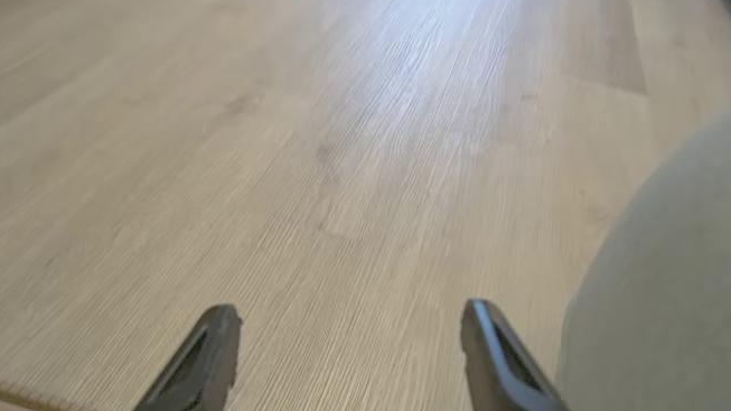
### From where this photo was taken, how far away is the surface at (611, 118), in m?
0.973

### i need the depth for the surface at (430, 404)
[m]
0.507

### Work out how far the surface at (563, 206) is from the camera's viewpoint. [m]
0.764

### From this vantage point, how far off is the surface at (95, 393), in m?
0.469

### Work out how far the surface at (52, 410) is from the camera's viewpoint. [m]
0.294

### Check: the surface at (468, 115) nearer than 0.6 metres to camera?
No

